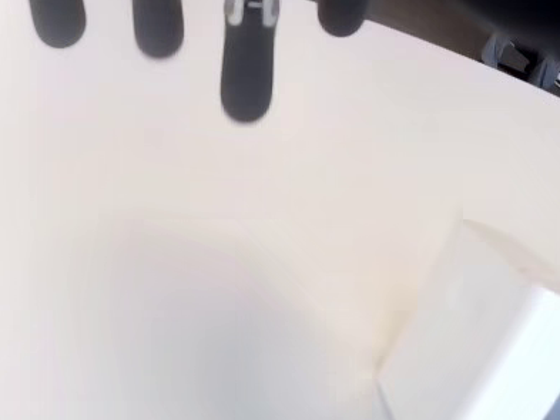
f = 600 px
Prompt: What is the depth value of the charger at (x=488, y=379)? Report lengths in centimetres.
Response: Approx. 13.5 centimetres.

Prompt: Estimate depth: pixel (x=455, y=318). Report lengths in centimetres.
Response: Approx. 15.9 centimetres.

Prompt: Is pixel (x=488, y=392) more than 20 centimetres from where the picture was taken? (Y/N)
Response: N.

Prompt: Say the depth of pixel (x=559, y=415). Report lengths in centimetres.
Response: Approx. 21.0 centimetres.

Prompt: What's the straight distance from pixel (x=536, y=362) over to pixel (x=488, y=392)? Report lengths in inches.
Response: Approx. 0.6 inches.

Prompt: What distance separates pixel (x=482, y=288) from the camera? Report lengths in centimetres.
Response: Approx. 15.1 centimetres.

